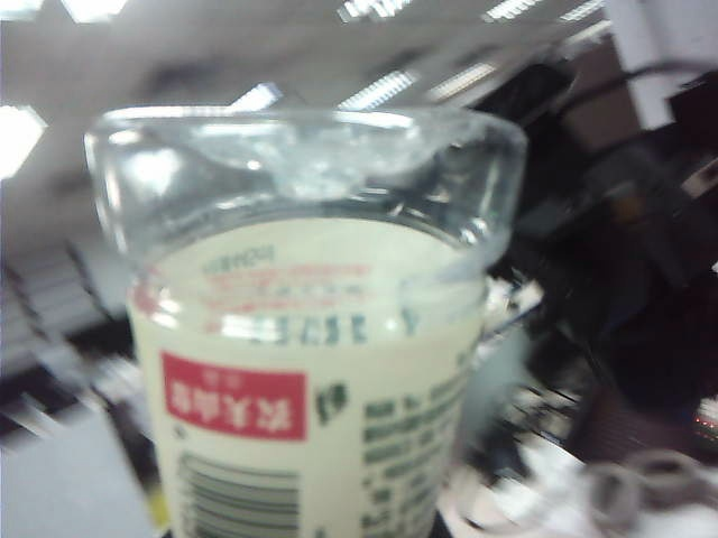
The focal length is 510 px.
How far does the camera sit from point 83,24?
2.376 meters

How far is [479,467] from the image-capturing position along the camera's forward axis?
1011mm

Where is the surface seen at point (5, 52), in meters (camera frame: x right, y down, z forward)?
(-1.681, -1.011, 2.343)

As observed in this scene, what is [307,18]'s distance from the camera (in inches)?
124.10

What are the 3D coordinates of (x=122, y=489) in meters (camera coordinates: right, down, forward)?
(-0.332, 0.296, 0.692)

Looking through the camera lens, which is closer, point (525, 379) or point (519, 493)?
point (519, 493)

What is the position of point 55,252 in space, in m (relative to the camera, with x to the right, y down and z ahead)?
(-3.255, -0.184, 5.324)

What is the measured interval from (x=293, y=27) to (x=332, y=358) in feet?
11.570

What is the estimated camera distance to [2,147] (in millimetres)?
3266

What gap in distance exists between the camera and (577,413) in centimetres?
103.9

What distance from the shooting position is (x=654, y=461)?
2.610 feet

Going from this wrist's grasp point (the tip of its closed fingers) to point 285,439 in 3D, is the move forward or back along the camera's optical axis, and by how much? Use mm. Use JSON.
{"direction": "back", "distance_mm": 39}

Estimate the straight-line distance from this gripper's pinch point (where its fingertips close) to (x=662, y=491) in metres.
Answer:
0.806

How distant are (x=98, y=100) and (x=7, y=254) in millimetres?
2899

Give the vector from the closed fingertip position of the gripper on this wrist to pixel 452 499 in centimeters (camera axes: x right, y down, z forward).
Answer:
(17.1, 40.3, 88.9)

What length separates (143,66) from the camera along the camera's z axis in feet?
9.753

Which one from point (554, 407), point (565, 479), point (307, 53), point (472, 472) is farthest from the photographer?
point (307, 53)

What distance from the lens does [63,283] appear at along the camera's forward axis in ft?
17.263

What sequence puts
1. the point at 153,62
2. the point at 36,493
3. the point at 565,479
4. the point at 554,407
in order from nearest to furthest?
the point at 36,493, the point at 565,479, the point at 554,407, the point at 153,62

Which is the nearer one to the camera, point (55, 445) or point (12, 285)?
point (55, 445)

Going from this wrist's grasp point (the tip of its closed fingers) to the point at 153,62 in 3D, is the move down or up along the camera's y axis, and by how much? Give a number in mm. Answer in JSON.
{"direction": "up", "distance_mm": 1244}

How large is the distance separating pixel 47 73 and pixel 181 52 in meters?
0.709

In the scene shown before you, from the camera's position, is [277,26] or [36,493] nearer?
[36,493]

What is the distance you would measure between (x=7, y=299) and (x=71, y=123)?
249.9 cm

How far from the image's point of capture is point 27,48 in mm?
2388

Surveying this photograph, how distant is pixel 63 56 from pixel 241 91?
1.428 metres

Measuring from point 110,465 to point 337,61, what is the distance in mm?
3775
